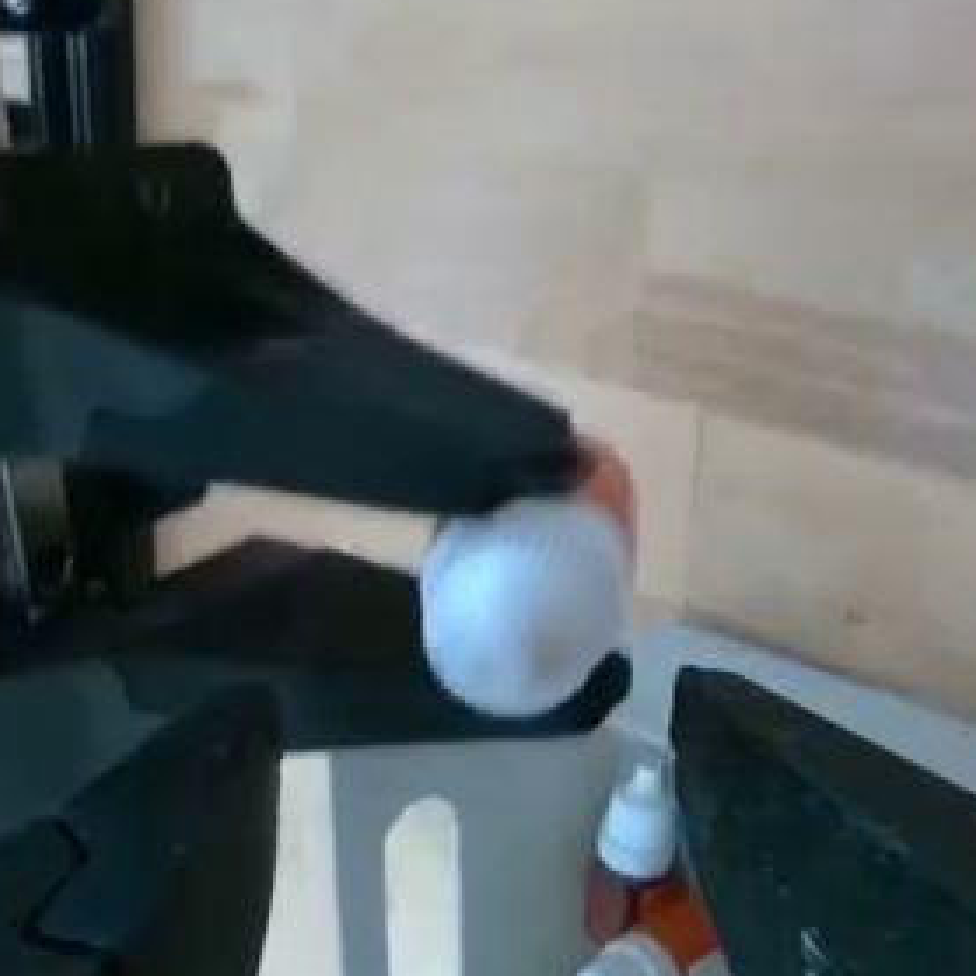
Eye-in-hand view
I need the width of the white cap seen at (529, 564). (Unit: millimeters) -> 16 mm
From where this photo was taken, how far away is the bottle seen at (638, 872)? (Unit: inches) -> 9.7 in
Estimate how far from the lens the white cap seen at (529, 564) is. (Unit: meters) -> 0.089 m
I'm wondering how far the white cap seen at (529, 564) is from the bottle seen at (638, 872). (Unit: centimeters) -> 18.1 cm
